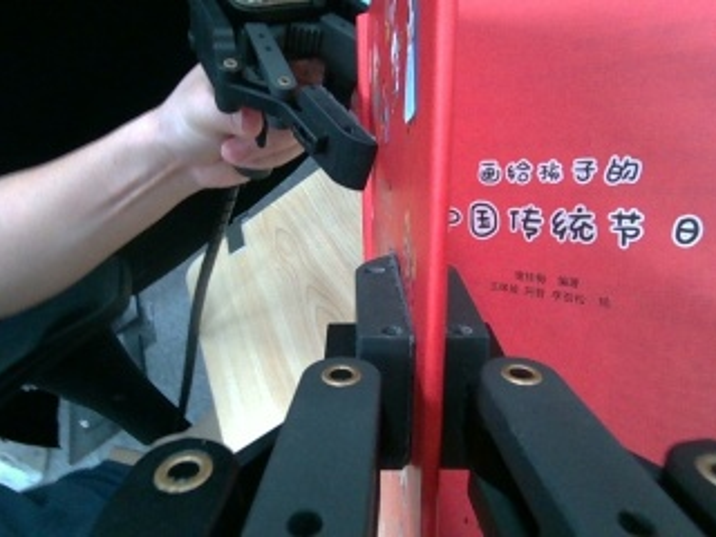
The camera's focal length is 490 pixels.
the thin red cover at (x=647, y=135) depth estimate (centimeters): 20
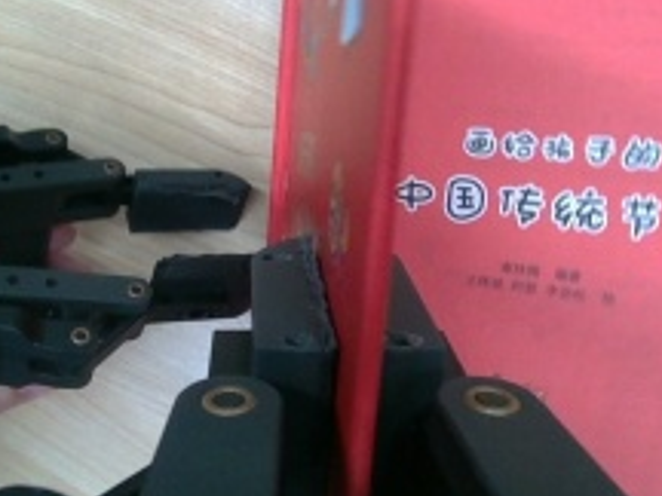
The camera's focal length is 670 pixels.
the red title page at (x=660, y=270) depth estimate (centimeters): 20
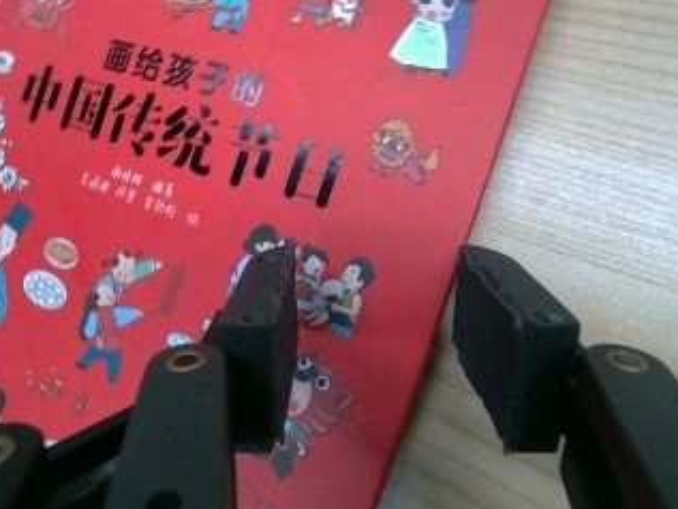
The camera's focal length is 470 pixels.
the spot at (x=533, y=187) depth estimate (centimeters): 11
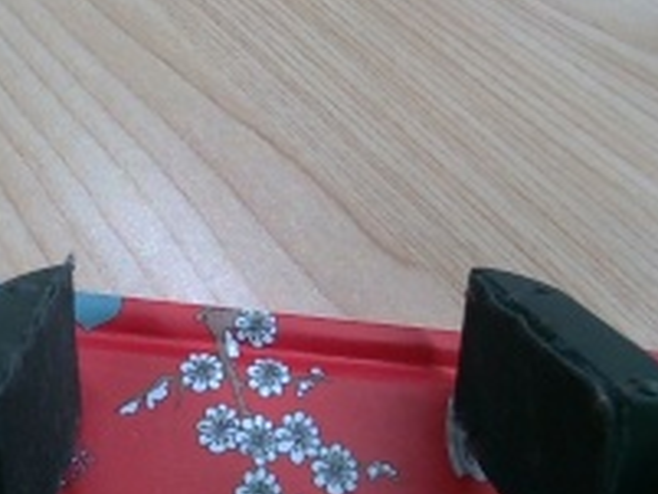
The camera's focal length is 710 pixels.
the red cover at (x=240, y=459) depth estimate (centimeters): 10
